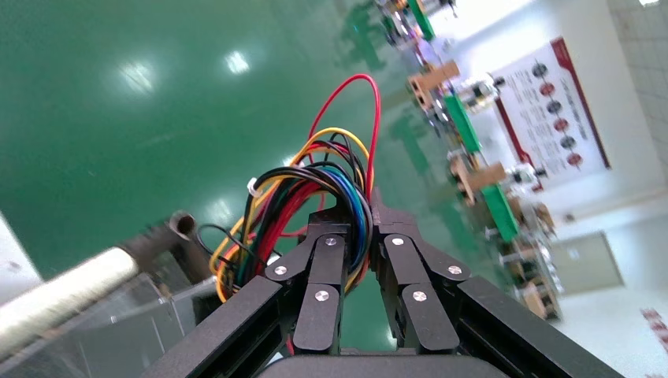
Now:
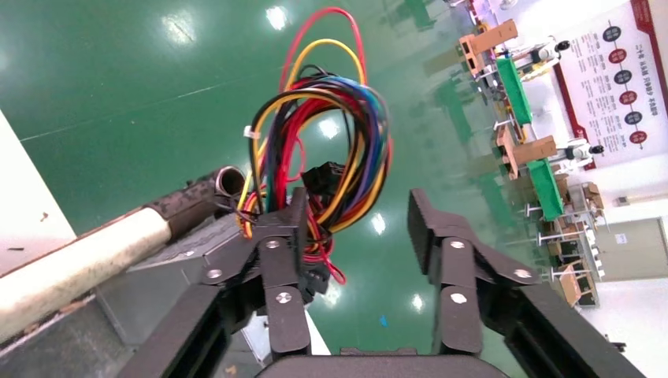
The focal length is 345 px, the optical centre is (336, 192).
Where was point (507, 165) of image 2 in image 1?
[463, 192]
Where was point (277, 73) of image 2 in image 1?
[237, 119]
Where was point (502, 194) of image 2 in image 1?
[462, 220]
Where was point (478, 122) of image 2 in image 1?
[433, 153]
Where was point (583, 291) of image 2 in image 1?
[546, 306]
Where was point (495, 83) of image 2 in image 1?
[444, 117]
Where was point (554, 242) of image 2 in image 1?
[514, 262]
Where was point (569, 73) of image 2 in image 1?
[508, 105]
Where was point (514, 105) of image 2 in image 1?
[463, 136]
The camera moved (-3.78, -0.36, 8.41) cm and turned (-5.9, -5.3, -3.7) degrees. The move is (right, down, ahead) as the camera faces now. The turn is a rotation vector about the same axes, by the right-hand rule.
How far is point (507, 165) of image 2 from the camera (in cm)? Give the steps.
Match in image 1: (463, 192)
Lens distortion: small
Without the rotation = (463, 192) rotated by (5.9, 5.3, 3.7) degrees = (502, 165)
Parallax in x = 502 - 507 = -5 px, too small to triangulate
Depth ≈ 573.3 cm
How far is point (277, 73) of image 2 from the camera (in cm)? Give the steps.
Match in image 1: (237, 119)
Lens distortion: small
Without the rotation = (237, 119) rotated by (5.9, 5.3, 3.7) degrees = (275, 78)
Parallax in y = 78 - 73 = 5 px, too small to triangulate
Depth ≈ 173.1 cm
